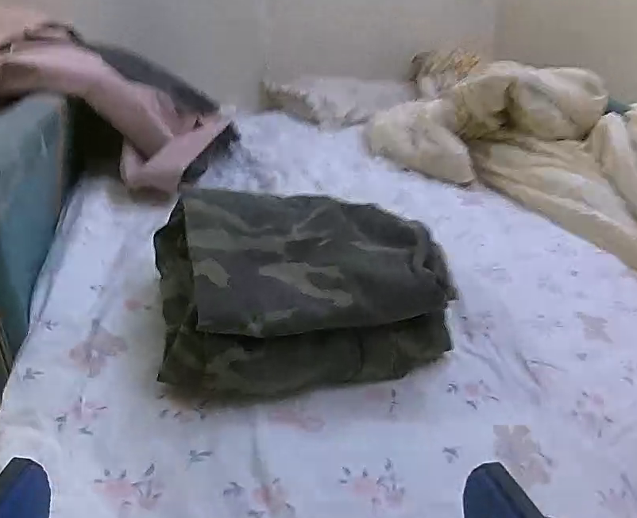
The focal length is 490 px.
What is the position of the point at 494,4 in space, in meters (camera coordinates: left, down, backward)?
(-0.716, -1.020, -1.669)

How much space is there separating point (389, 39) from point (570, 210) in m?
1.050

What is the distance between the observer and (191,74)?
1.466m

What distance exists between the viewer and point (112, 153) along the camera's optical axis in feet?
3.202

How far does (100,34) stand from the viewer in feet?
4.274

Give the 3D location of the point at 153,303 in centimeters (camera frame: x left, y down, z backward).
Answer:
(18.5, 4.8, -52.8)

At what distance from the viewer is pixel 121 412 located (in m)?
0.396

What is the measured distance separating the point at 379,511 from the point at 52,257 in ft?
1.625

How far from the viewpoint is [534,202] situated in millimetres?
933

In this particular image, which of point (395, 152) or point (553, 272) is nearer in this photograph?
point (553, 272)

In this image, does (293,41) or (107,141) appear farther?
(293,41)

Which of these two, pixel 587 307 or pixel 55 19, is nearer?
pixel 587 307

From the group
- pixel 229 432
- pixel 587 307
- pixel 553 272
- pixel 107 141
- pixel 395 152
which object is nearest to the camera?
pixel 229 432

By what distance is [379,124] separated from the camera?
114.1 cm

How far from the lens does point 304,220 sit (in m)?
0.528

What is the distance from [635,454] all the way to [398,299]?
294 mm

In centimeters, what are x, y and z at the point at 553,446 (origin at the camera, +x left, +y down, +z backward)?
(-23.1, 16.8, -40.5)

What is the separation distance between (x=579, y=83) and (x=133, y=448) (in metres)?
1.156

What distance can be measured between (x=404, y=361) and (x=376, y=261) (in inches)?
4.07

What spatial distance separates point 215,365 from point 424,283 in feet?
0.694

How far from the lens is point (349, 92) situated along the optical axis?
1464 millimetres

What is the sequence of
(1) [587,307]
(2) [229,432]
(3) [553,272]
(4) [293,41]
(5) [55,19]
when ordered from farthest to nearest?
(4) [293,41] → (5) [55,19] → (3) [553,272] → (1) [587,307] → (2) [229,432]

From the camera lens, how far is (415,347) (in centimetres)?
48.3
